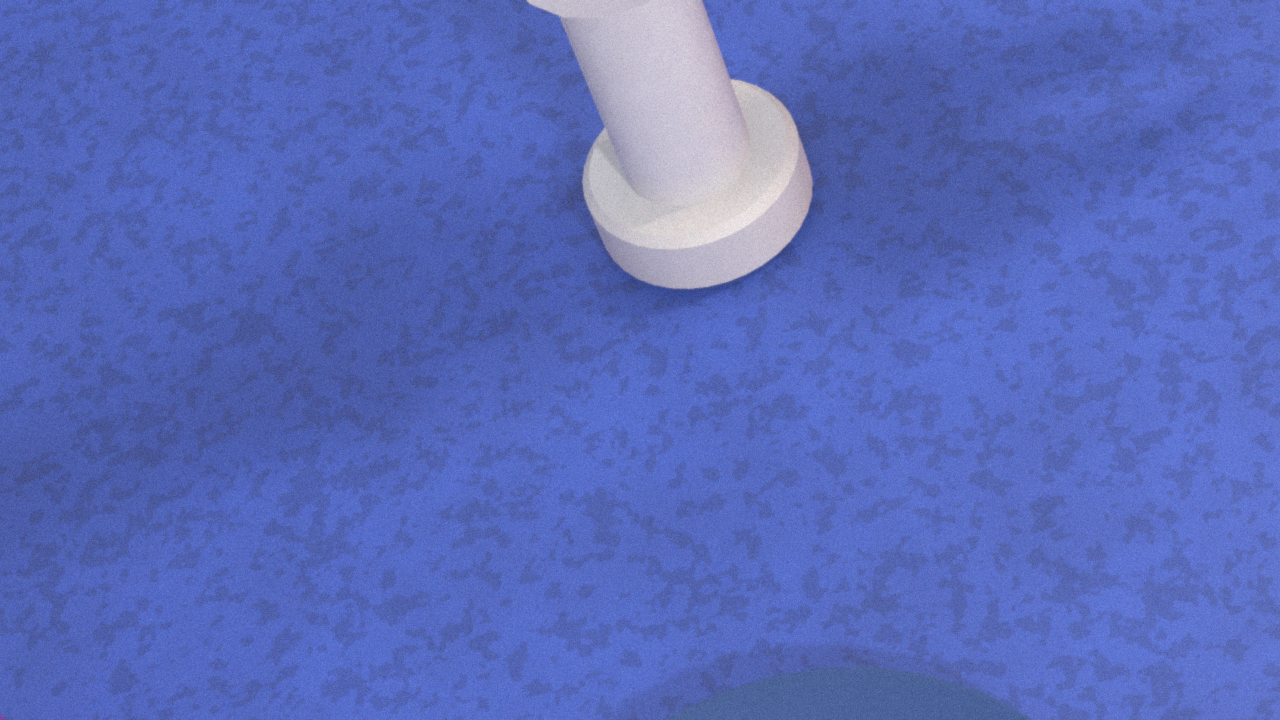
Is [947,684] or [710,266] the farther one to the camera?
[710,266]

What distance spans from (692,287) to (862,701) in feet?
0.766

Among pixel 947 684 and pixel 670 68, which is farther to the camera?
pixel 670 68

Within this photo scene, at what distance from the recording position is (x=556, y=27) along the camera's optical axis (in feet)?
4.597

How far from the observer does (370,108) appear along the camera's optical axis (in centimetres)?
140.1

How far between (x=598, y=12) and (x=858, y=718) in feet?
0.938

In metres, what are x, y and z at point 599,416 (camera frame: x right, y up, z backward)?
(-0.017, -0.024, -1.256)

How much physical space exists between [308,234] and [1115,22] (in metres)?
0.371

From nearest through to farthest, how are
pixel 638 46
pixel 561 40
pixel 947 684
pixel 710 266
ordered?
1. pixel 947 684
2. pixel 638 46
3. pixel 710 266
4. pixel 561 40

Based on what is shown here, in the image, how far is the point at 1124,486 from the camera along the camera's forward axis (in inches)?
45.95

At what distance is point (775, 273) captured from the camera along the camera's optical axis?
4.191 feet

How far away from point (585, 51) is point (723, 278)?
5.00 inches

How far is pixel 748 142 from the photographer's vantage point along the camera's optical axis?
1.275 metres

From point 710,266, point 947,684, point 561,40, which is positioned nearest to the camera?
point 947,684

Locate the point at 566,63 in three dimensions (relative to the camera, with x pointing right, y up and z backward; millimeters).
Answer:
(-34, 136, -1385)

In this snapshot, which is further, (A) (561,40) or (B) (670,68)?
(A) (561,40)

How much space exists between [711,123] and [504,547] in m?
0.193

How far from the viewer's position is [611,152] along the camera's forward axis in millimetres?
1296

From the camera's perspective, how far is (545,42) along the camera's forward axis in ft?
4.584

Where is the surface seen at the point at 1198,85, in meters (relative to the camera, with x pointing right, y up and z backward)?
(0.237, 0.116, -1.278)

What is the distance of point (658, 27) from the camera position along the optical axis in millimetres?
1188

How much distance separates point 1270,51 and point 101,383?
530mm

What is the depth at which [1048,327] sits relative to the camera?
1223mm
